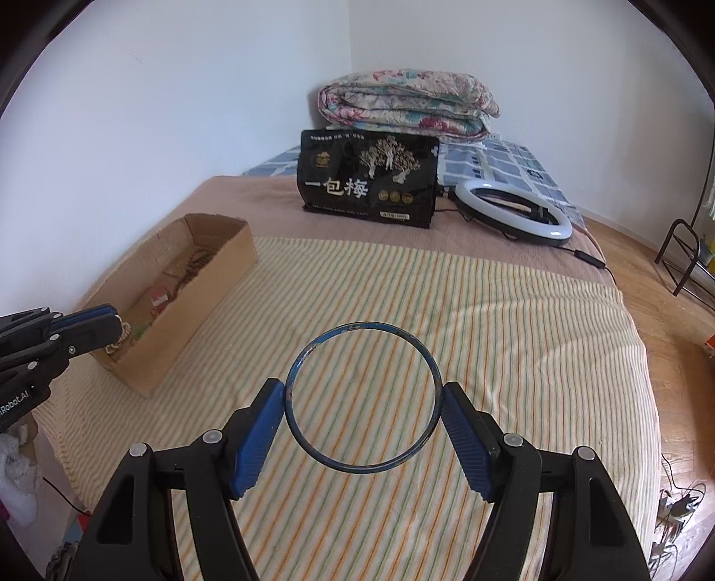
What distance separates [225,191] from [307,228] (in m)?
0.331

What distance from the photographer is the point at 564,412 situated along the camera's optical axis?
0.647 feet

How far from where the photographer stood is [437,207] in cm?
47.1

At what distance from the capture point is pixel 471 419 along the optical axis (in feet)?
0.281

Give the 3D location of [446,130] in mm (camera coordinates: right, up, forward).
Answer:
(351, 722, 893)

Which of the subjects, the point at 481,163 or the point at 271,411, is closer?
the point at 271,411

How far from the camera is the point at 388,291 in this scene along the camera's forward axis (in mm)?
317

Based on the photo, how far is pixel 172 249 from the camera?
1.217 feet

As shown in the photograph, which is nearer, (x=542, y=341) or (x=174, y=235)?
(x=542, y=341)

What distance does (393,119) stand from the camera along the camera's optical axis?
917 millimetres

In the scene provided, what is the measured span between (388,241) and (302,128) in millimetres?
931

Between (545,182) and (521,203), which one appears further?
(545,182)

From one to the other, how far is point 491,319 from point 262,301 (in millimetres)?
264

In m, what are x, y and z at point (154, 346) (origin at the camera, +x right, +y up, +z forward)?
(-0.209, -0.037, 0.223)

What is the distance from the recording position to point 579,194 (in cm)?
115.8

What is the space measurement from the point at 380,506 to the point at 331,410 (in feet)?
0.299

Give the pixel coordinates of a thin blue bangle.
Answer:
(363, 330)

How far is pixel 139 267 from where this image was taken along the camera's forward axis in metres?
0.319
